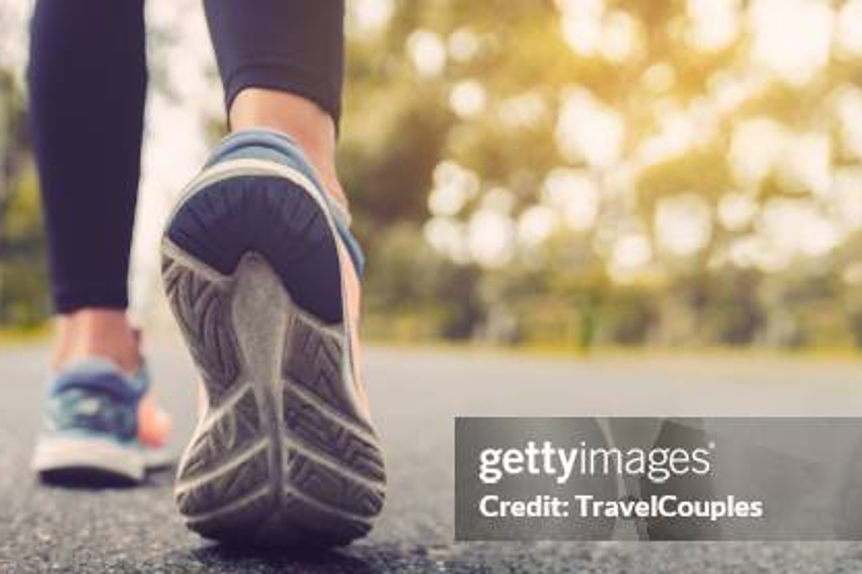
Input: Depth of the running shoe at <269, 354> from the viewer, in mm? Answer in a sentence.
Output: It's 675 mm away.
Input: Depth of point <327, 308> from the viewer, in mm? Answer in a sentence.
Output: It's 677 mm away.
Input: Depth of point <106, 83> from the viewer, in mm? Answer in a sentence.
Output: It's 954 mm away.
Input: Depth of point <240, 329> from the viewer, in mm? Answer in a sentence.
Output: It's 675 mm away.
Input: Depth of point <240, 217> from the viewer, in mm? Answer in a sentence.
Output: It's 652 mm away.
